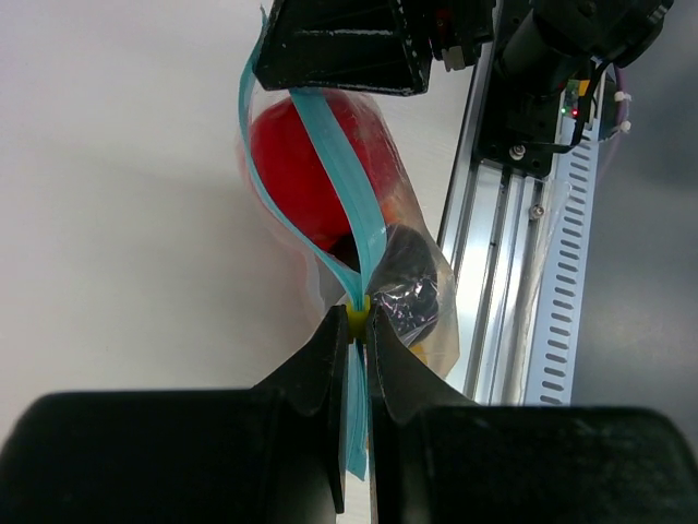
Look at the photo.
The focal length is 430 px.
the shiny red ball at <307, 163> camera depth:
17.8 centimeters
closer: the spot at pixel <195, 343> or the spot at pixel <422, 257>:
The spot at pixel <422, 257>
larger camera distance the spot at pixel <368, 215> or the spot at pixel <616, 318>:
The spot at pixel <616, 318>
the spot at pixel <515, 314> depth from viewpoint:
33.8 centimeters
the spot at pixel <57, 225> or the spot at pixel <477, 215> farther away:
The spot at pixel <477, 215>
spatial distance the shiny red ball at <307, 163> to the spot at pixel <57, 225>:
21.6 centimeters
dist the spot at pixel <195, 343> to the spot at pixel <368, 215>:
19.5 centimeters
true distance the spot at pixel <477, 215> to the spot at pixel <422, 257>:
19.8 centimeters
